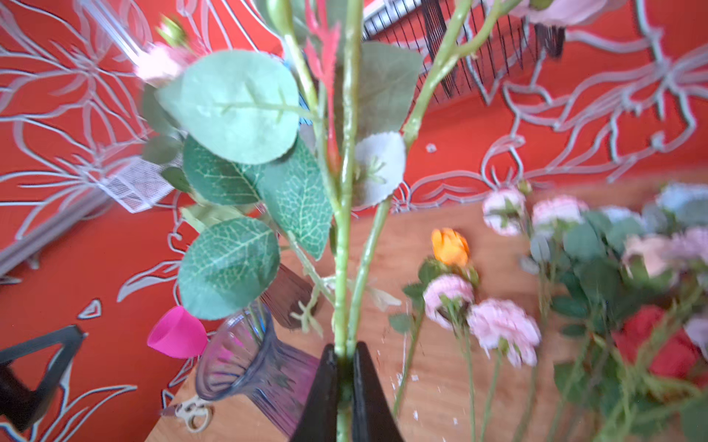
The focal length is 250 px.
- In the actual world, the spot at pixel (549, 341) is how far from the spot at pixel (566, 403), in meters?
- roughly 0.064 m
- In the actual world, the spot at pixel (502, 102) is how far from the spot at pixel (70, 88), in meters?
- roughly 0.918 m
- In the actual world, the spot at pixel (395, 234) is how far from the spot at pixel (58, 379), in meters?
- roughly 0.544 m
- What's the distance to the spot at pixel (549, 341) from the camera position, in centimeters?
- Estimated at 31.6 cm.
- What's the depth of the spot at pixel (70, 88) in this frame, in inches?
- It's roughly 22.2 in from the lens.
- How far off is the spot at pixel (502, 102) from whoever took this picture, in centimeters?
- About 43.2 cm from the camera.
